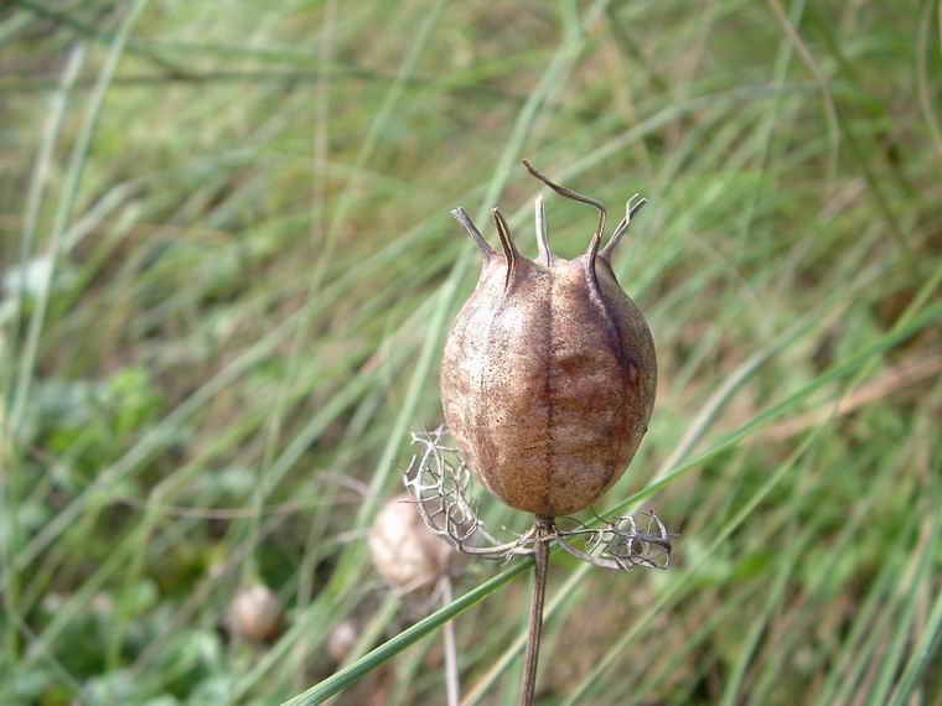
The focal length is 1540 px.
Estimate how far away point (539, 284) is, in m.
0.252
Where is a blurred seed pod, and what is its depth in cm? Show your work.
Pixel: (407, 548)
Opposite edges: (386, 504), (426, 591)
Size in pixels = sqrt((426 - 386)^2 + (591 - 504)^2) = 96 px
Actual size ≈ 2.2 cm
Depth = focal length * actual size / size in pixels = 1540 * 2.2 / 96 = 35.3 cm
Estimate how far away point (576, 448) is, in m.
0.252
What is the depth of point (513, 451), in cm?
25.3
